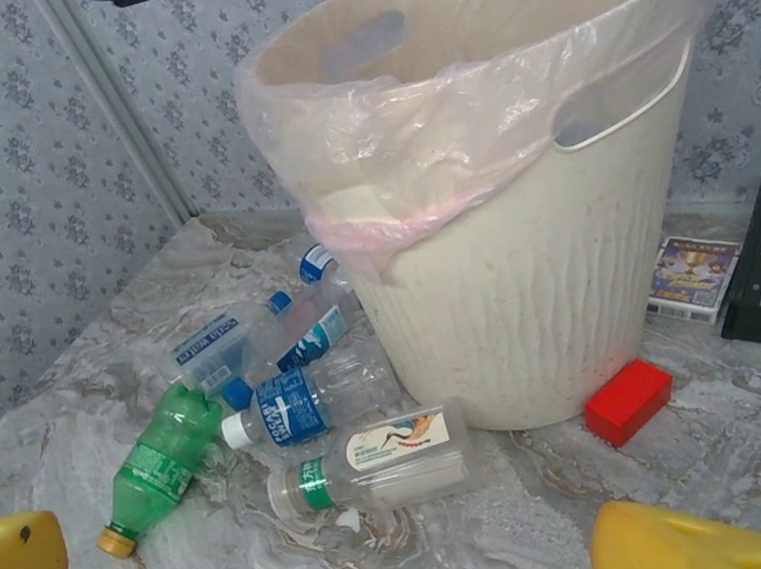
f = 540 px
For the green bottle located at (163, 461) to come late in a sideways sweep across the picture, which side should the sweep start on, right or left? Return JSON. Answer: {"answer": "right"}
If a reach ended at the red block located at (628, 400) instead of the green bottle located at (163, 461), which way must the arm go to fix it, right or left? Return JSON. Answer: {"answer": "left"}
